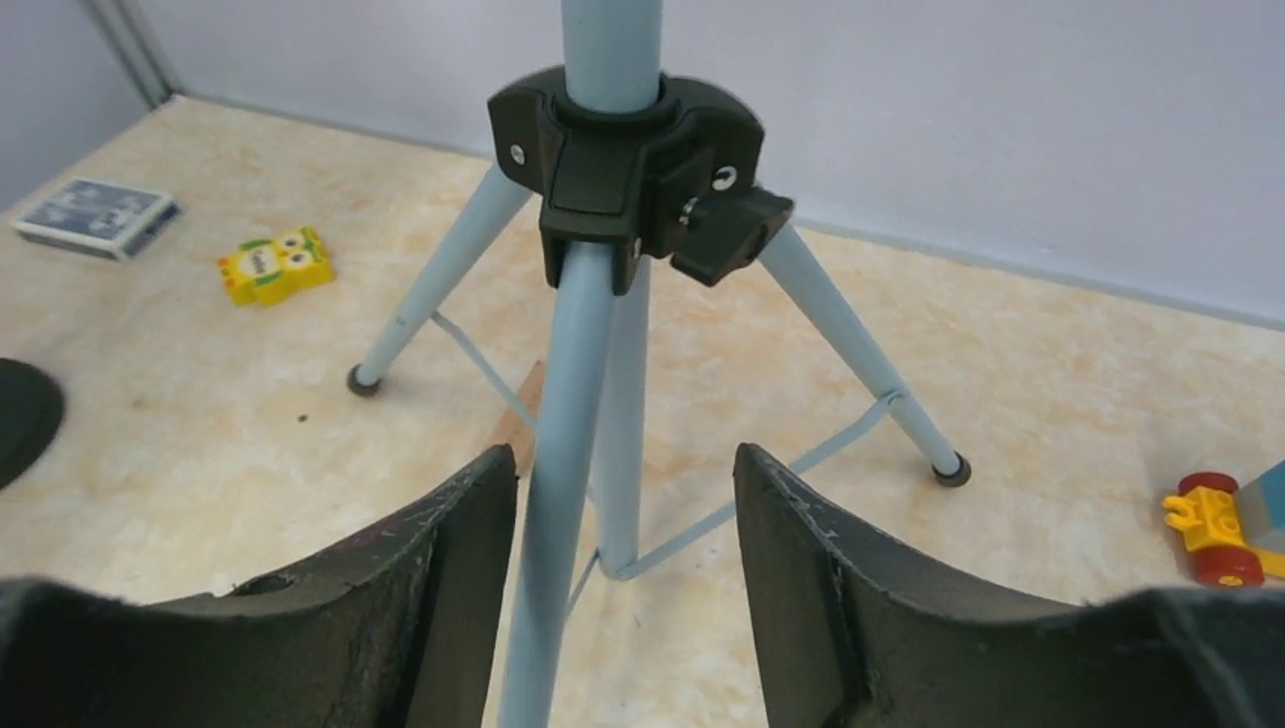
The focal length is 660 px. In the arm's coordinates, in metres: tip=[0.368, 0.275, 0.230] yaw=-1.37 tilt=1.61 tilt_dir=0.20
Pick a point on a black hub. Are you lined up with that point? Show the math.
Black hub: pixel (622, 160)
Going straight down, the gripper lands at: (627, 715)
Offset right in the image ≈ -0.001 m
Offset up in the image ≈ 0.030 m
Image right, in the arm's axes = (cos(yaw), sin(yaw)) = (cos(-1.37), sin(-1.37)) = (0.199, -0.980)
Image up, in the arm's axes = (-sin(yaw), cos(yaw)) = (0.980, 0.199)
Move = offset right × image right + offset up × image up = -0.001 × (0.199, -0.980) + 0.030 × (0.980, 0.199) = (0.029, 0.007) m
Goal = tip + move = (0.368, 0.275) + (0.029, 0.007) = (0.397, 0.282) m
Length of the move = √(0.029² + 0.007²) = 0.030 m
Lined up (within 0.02 m)? 0.030 ≥ 0.02, so no
